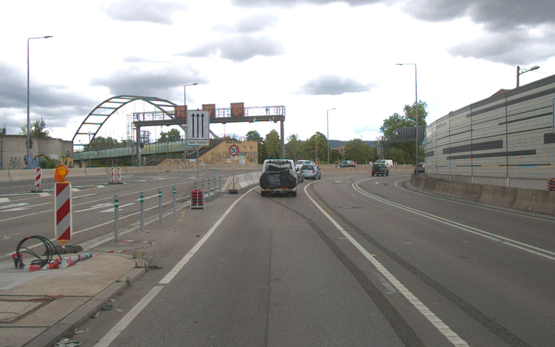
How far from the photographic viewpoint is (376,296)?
6408 millimetres

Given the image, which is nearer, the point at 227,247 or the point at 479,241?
the point at 227,247

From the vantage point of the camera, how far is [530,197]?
65.7 ft

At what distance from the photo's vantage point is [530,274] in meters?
7.81

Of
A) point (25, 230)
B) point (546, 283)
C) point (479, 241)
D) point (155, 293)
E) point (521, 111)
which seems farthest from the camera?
point (521, 111)

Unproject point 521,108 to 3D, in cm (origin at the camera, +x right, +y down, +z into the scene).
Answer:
(1116, -284, 2330)

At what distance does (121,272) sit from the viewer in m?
7.49

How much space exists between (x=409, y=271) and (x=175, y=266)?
12.1 ft

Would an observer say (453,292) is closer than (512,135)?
Yes

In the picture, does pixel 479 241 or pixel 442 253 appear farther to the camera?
pixel 479 241

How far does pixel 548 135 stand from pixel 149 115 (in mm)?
49068

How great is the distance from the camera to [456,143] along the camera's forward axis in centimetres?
3312

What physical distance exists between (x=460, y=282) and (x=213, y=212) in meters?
12.2

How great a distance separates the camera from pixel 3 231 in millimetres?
13347

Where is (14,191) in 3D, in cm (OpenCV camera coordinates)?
(-1626, 103, 3223)

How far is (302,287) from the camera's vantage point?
6837mm

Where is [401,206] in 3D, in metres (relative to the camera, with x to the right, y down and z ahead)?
(5.36, 1.33, 22.05)

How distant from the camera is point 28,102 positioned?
43.5 meters

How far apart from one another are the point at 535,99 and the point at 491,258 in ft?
50.8

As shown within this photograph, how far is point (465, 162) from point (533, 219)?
596 inches

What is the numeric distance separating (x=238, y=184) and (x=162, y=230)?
20.3 metres

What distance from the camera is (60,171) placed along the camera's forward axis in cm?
4699

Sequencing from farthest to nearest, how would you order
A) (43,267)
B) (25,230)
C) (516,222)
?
(516,222)
(25,230)
(43,267)
